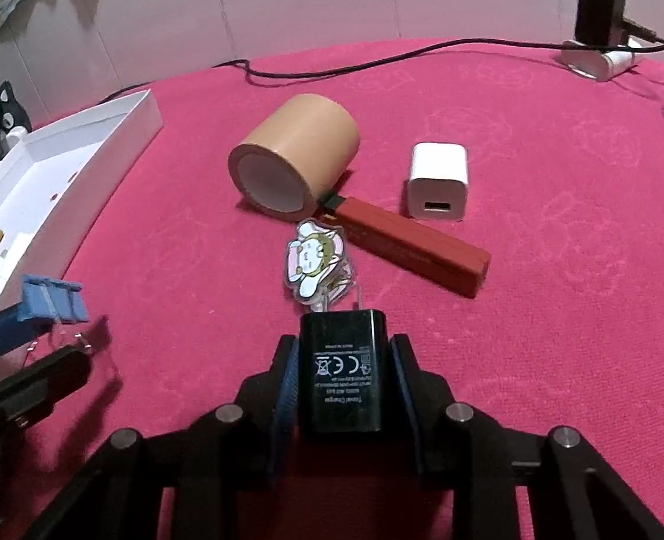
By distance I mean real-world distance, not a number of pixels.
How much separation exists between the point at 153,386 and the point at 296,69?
1.031 feet

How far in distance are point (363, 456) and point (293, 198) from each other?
4.52 inches

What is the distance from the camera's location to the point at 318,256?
145mm

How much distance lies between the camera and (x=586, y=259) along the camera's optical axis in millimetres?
134

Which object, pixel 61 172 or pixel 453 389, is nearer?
pixel 453 389

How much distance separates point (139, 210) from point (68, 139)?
0.761 feet

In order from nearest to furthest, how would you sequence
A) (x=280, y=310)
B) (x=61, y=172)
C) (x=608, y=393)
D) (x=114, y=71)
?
(x=608, y=393) < (x=280, y=310) < (x=61, y=172) < (x=114, y=71)

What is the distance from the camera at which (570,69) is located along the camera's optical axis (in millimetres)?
248

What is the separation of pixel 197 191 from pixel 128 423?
148mm

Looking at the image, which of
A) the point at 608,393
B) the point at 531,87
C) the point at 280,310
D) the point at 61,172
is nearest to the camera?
the point at 608,393

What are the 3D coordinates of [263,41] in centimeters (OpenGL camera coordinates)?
(-8.4, 26.8, -35.6)

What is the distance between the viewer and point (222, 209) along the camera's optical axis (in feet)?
0.660

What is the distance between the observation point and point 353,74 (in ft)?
0.950

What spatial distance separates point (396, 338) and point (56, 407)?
175 mm

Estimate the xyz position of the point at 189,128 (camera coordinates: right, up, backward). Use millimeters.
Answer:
(-127, 122, -281)

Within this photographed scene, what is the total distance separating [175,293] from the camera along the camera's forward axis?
16.9 centimetres

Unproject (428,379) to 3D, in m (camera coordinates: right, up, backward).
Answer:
(0.027, -0.031, -0.095)

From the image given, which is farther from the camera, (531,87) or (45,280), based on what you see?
(531,87)

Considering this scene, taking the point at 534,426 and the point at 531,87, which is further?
the point at 531,87

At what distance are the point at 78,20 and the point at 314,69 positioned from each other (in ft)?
1.228

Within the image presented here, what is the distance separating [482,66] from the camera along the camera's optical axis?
0.266 metres

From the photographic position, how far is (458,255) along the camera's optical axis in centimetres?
13.0

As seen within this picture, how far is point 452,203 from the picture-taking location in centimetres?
15.6
